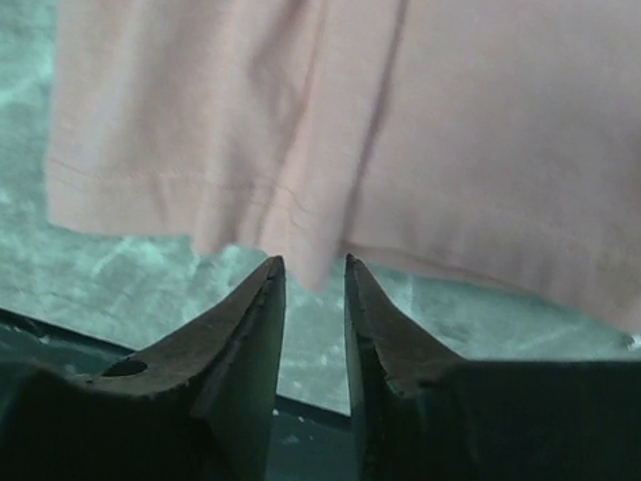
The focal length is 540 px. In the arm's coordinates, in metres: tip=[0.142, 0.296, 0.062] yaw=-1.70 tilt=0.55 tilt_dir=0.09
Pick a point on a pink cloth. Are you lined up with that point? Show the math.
Pink cloth: at (462, 79)
Going straight down, the gripper lands at: (330, 229)
Error right in the image ≈ 0.040 m
Error up in the image ≈ 0.048 m
Image right, in the arm's axes = (cos(yaw), sin(yaw)) = (cos(-1.70), sin(-1.70)) = (-0.129, -0.992)
Image up, in the arm's axes = (-sin(yaw), cos(yaw)) = (0.992, -0.129)
Move = error right × image right + error up × image up = 0.040 × (-0.129, -0.992) + 0.048 × (0.992, -0.129) = (0.042, -0.046) m
Target = tip + move = (0.142, 0.296) + (0.042, -0.046) = (0.184, 0.250) m
Length of the move = √(0.042² + (-0.046)²) = 0.062 m
Lined up (within 0.02 m)? 0.062 ≥ 0.02, so no
